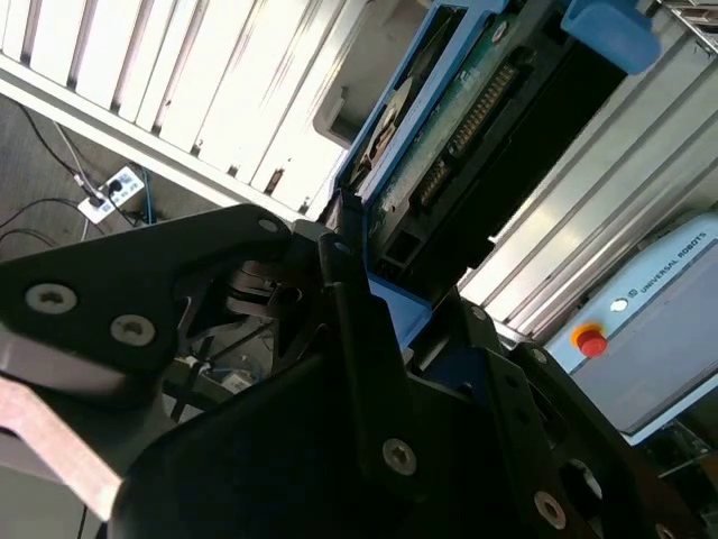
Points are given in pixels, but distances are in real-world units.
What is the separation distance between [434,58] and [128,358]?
151 mm

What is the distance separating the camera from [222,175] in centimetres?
44.8

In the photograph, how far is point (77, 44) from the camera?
15.21 inches

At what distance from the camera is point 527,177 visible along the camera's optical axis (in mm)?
111

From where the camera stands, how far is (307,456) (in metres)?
0.066

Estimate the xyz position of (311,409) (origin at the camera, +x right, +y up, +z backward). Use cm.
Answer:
(-0.8, -2.4, -7.4)

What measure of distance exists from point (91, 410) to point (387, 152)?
0.409 feet

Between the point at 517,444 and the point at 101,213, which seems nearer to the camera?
the point at 517,444

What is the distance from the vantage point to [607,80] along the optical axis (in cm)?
9.8

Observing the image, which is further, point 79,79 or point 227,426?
point 79,79

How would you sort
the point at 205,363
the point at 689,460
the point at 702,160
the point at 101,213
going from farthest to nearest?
the point at 689,460 → the point at 101,213 → the point at 205,363 → the point at 702,160

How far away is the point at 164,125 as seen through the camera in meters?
0.423

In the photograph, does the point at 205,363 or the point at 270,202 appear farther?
the point at 205,363

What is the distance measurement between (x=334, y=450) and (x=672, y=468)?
2385mm

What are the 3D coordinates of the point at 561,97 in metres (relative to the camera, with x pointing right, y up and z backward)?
(0.047, 0.039, -0.101)

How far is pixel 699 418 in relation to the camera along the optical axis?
1849 mm

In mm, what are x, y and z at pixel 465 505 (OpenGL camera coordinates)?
(17, -38, -70)

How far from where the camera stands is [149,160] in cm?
43.8

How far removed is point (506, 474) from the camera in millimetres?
73

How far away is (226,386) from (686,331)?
155.7 centimetres

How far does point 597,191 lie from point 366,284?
1.408ft

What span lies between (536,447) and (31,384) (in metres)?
0.083

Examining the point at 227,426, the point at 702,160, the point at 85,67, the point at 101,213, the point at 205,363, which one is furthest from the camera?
the point at 101,213
